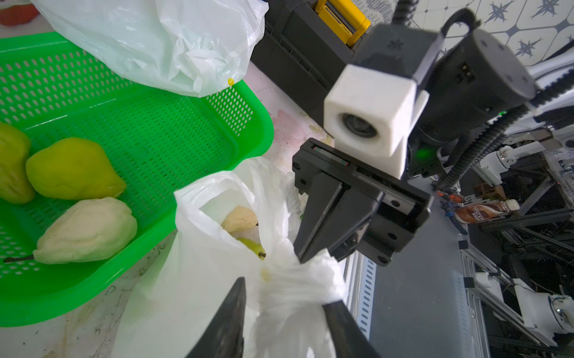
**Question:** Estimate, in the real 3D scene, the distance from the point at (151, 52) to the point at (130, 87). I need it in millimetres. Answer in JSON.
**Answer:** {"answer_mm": 96}

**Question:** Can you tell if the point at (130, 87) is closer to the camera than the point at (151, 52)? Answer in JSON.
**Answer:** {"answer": false}

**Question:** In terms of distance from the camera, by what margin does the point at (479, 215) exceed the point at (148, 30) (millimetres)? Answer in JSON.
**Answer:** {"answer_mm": 430}

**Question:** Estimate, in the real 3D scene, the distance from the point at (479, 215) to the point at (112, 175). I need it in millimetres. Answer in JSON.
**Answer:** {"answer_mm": 1045}

